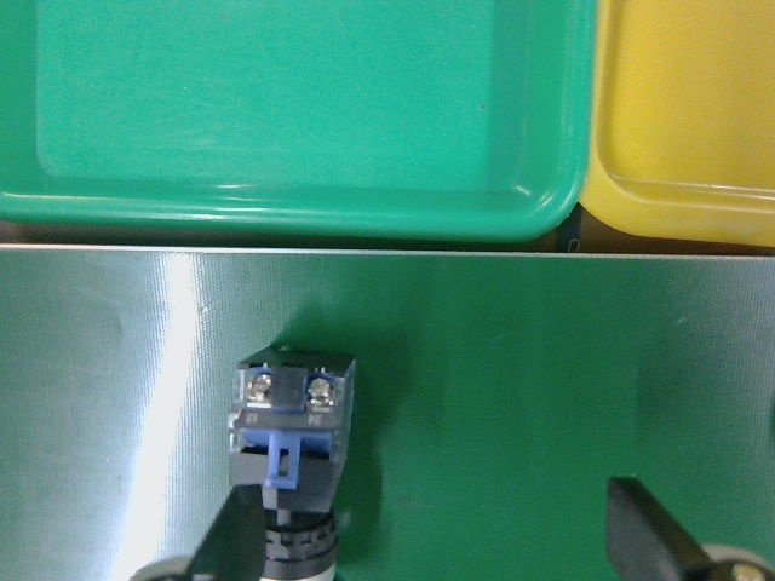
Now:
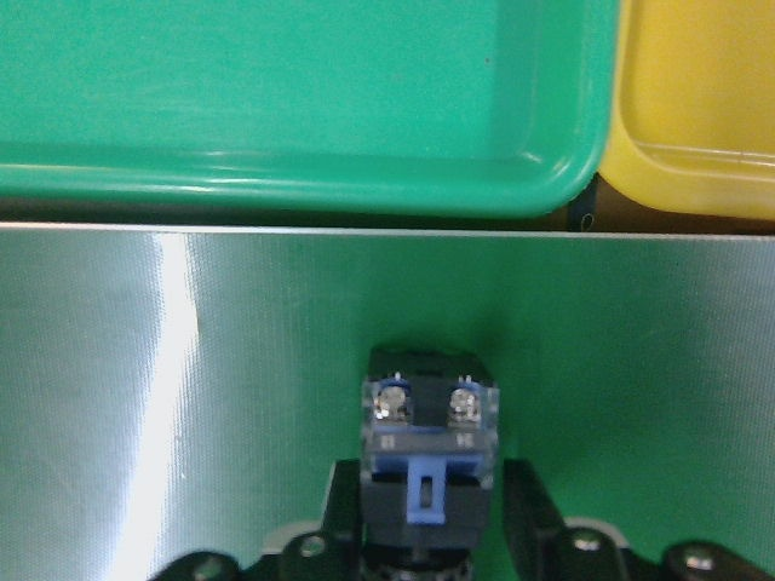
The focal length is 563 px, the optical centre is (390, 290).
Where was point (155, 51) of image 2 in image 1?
[196, 99]
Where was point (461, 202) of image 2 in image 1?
[461, 228]
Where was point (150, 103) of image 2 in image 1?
[190, 144]
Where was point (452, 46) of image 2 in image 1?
[452, 95]
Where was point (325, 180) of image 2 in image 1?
[342, 210]
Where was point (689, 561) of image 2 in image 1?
on the gripper
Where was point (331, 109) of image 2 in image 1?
[347, 149]
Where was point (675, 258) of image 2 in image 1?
[640, 274]
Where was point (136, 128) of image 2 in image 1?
[177, 165]
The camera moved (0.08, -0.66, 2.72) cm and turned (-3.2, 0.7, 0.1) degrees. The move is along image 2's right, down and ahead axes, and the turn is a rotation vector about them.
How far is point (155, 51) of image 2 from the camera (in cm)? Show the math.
Same point in image 1: (196, 99)
Lens distortion: small
Corrected for the turn = (196, 99) rotated by (3.2, -0.7, -0.1) degrees = (184, 63)
Shift in x = 184 - 155 = 29 px
Pixels from centre = 184 - 390 = -206 px
Depth = (focal length * move right - pixels from centre * move ahead) / shift = (563 * 0.08 - (-206) * 2.72) / 29 = (45.04 - (-560.32)) / 29 = 605.36 / 29 = 20.9 cm
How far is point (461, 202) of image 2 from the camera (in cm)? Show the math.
Same point in image 1: (461, 228)
Lens distortion: small
Corrected for the turn = (461, 228) rotated by (3.2, -0.7, -0.1) degrees = (454, 196)
Shift in x = 454 - 461 = -7 px, too small to triangulate
Depth by eye ~ 18.7 cm
